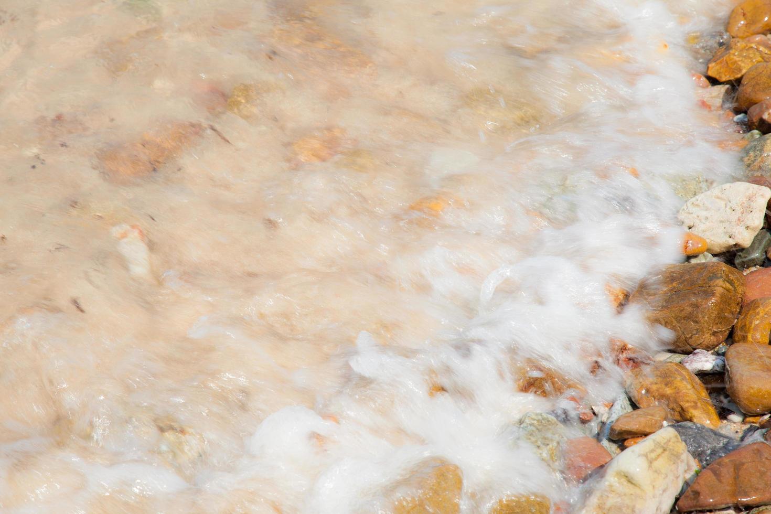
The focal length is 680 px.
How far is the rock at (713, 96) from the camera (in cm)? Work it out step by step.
Edges: (697, 91), (729, 91)
Physical size: about 25.9 cm
Apparent size = 729 - 697 = 32 px
Distance from the camera = focal length * physical size / apparent size = 680 * 25.9 / 32 = 550.4 cm
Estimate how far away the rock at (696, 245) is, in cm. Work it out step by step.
Edges: (682, 245), (707, 245)
Physical size: about 15.1 cm
Apparent size = 707 - 682 = 25 px
Distance from the camera = focal length * physical size / apparent size = 680 * 15.1 / 25 = 410.7 cm
